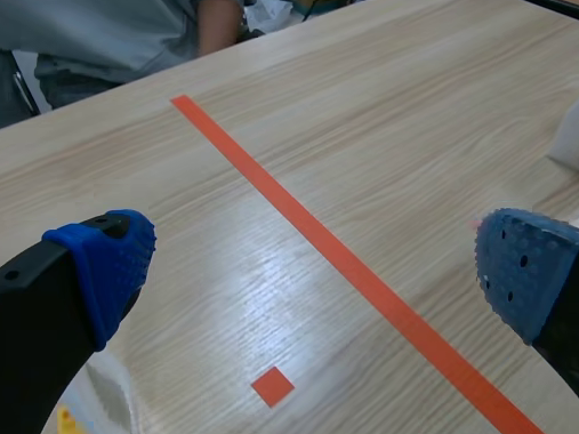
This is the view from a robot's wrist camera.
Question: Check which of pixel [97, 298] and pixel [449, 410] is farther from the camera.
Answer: That would be pixel [449, 410].

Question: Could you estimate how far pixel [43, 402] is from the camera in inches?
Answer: 3.2 inches or so.

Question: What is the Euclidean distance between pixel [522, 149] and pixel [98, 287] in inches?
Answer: roughly 17.4 inches

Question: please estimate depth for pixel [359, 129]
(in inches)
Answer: 18.0 inches, roughly.

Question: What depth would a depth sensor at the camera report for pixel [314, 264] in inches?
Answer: 13.6 inches or so.

